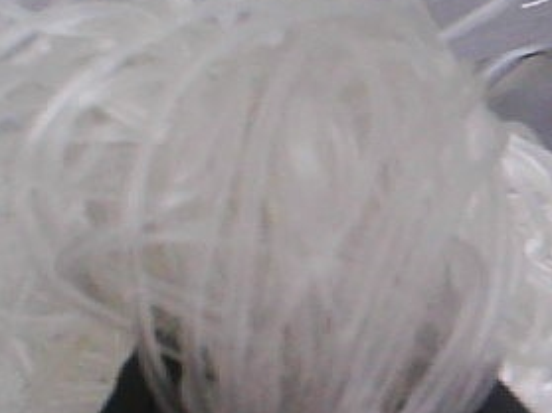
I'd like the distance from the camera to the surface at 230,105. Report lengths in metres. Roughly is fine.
0.12 m

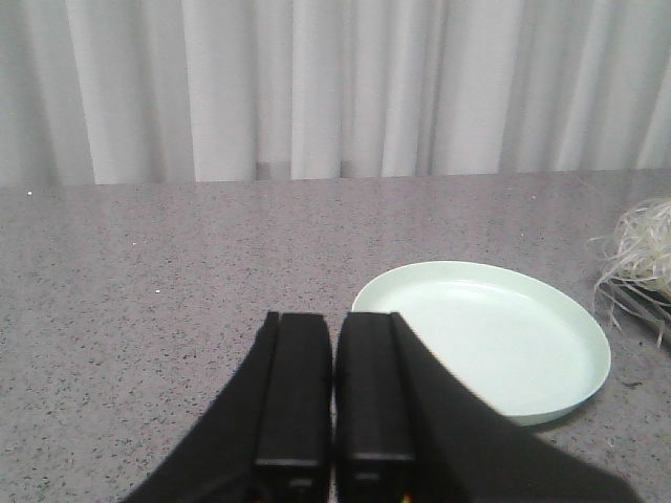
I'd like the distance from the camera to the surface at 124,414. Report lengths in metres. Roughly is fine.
0.33 m

